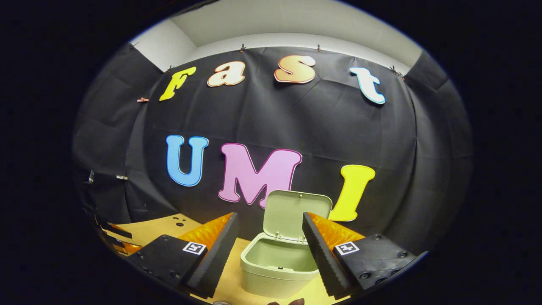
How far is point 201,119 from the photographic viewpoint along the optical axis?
23.80 inches

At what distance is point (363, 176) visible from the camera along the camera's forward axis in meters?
0.455

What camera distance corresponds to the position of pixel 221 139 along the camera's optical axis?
0.578 meters

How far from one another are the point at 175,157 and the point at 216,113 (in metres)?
0.353

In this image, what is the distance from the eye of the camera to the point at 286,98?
52.7cm

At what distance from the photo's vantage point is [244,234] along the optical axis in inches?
24.65

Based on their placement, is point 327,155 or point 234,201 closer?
point 327,155

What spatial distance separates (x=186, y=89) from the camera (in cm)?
57.1

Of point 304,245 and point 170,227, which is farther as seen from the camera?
point 170,227

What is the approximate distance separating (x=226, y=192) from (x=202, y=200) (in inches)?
7.45

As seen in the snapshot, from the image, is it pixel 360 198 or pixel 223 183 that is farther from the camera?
pixel 223 183

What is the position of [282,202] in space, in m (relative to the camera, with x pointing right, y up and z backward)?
(0.031, -0.145, -0.371)

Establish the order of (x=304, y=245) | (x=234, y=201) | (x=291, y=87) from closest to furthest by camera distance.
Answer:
1. (x=304, y=245)
2. (x=291, y=87)
3. (x=234, y=201)

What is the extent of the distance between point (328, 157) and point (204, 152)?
0.550 meters

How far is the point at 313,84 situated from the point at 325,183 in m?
0.482

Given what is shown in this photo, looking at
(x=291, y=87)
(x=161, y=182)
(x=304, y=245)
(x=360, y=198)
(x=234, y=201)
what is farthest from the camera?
(x=161, y=182)

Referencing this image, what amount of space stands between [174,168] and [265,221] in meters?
0.594

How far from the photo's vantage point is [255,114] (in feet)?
1.803

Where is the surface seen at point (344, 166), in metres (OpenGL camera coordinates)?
(0.285, -0.038, -0.475)

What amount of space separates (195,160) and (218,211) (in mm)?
318

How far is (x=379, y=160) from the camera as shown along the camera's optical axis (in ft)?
1.440

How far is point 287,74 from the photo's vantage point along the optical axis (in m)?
0.521

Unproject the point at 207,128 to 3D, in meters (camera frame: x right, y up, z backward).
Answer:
(-0.313, 0.160, -0.594)
